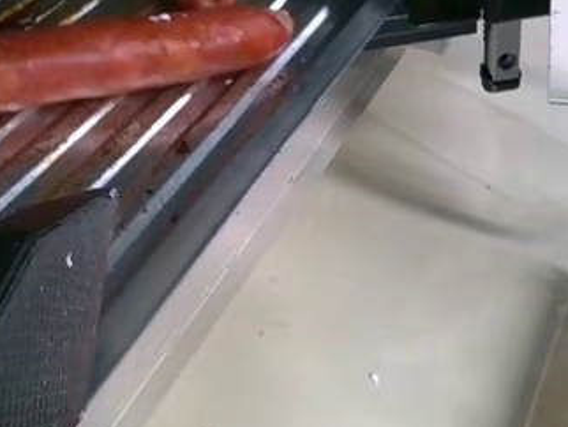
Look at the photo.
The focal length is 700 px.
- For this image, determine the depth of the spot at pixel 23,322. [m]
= 0.071
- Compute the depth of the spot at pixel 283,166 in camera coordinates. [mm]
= 194
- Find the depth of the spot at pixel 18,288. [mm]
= 70
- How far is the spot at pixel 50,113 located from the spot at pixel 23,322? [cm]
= 12.3
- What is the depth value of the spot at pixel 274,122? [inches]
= 7.5
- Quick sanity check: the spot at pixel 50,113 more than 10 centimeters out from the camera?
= Yes.
